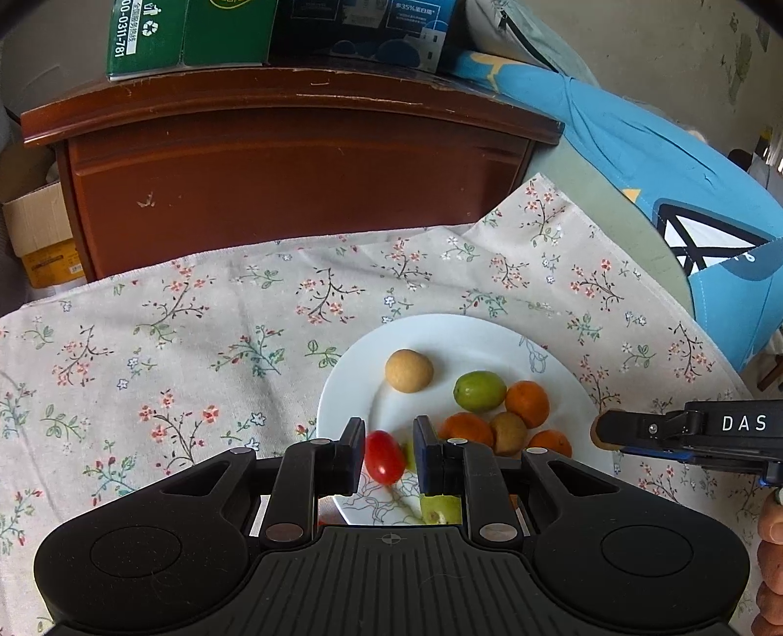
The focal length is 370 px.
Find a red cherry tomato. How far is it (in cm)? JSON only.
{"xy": [384, 460], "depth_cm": 18.4}
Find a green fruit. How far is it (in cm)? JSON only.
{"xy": [479, 392], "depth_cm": 22.7}
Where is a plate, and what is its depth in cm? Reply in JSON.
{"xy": [460, 345], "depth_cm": 27.7}
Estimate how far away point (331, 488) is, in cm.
10.6
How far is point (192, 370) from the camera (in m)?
0.22
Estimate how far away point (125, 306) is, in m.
0.23
